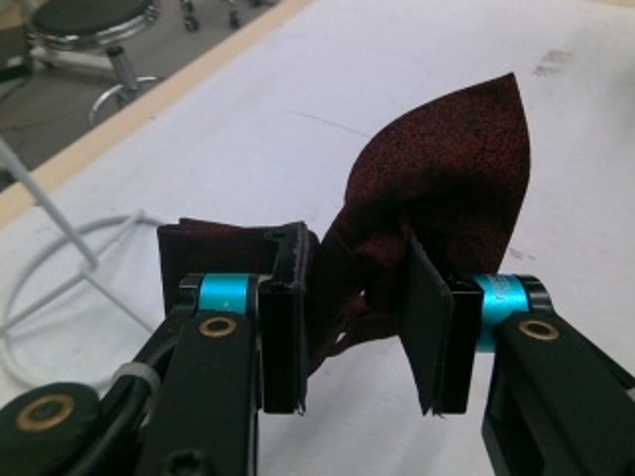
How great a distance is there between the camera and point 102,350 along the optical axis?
0.26 m

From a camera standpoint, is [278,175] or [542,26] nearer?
[278,175]

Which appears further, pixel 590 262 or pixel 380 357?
pixel 590 262

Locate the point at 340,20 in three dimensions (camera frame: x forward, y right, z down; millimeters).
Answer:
(503, 26, -254)

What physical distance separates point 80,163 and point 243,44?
0.24 m

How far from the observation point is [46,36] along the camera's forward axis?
1.01 m

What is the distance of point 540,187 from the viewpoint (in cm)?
31.8

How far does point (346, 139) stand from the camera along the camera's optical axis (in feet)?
1.21

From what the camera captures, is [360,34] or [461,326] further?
[360,34]

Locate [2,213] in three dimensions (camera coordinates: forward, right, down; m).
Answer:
(0.377, -0.281, -0.022)

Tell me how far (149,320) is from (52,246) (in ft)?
0.36

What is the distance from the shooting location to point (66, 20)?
1015 mm

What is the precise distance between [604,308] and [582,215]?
74 mm

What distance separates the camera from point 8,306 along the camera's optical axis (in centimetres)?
28.9

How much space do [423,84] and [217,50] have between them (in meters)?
0.26

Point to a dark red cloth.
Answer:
(443, 199)

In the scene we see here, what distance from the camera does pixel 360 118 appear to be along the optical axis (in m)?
0.39

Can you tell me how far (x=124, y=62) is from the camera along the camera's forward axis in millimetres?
1242
